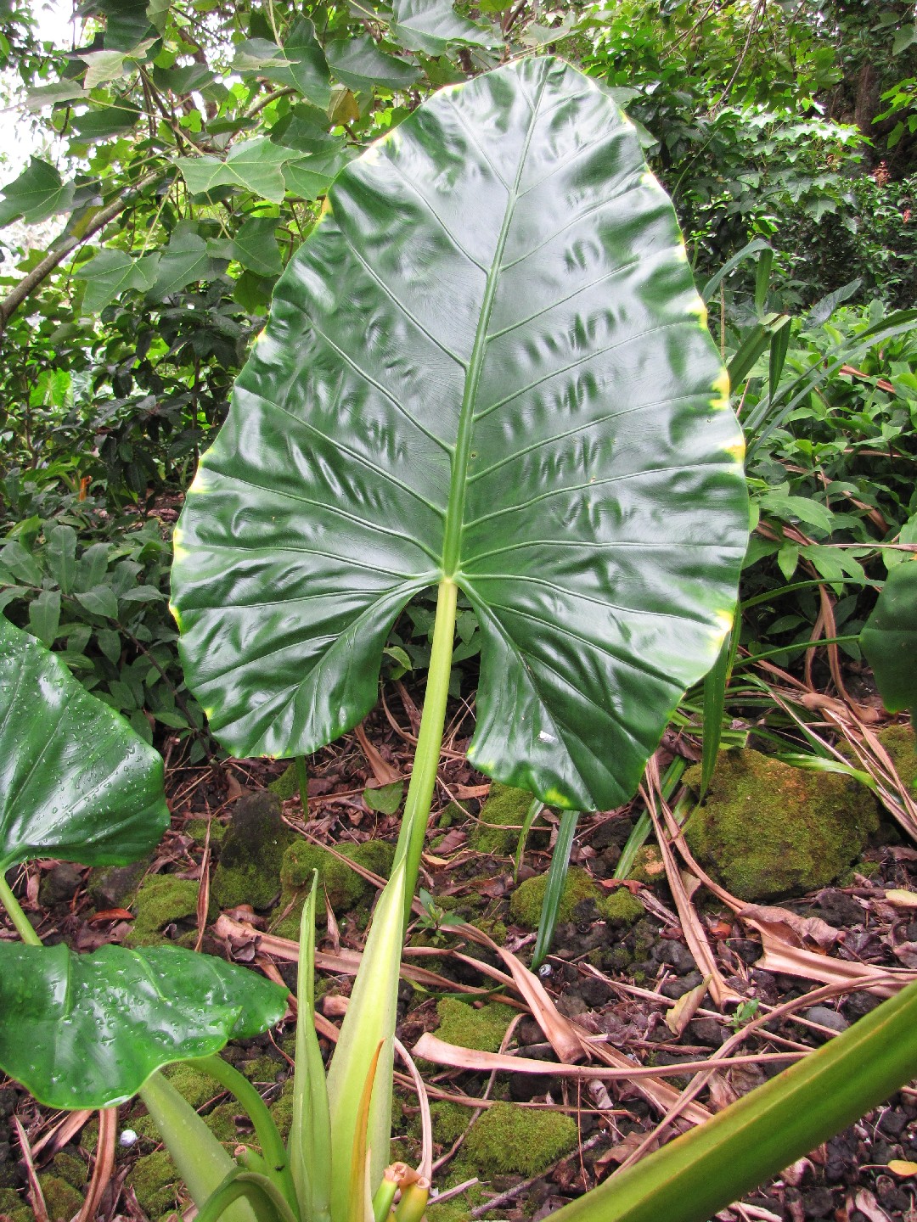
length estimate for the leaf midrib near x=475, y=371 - 0.504 metres
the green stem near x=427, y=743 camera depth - 0.866 metres
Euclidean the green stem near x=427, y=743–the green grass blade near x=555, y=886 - 0.296 metres
